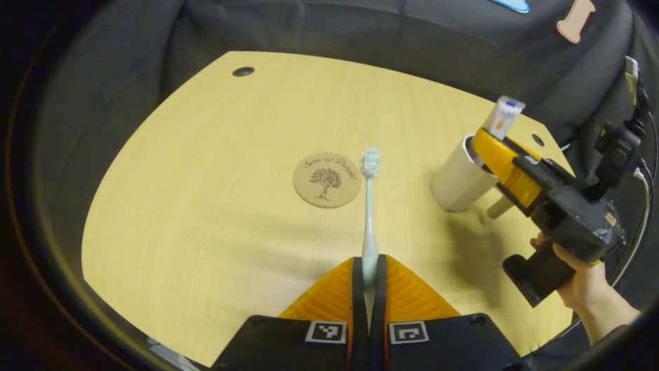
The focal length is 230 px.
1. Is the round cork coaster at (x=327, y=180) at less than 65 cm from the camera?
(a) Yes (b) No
a
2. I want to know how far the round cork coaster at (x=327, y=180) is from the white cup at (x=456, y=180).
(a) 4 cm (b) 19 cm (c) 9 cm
b
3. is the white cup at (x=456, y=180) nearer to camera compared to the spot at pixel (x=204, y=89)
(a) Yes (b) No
a
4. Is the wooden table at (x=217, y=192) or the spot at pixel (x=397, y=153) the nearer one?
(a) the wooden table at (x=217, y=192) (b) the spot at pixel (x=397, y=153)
a
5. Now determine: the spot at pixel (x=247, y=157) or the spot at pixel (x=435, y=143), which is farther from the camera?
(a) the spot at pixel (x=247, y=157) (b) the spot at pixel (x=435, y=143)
b
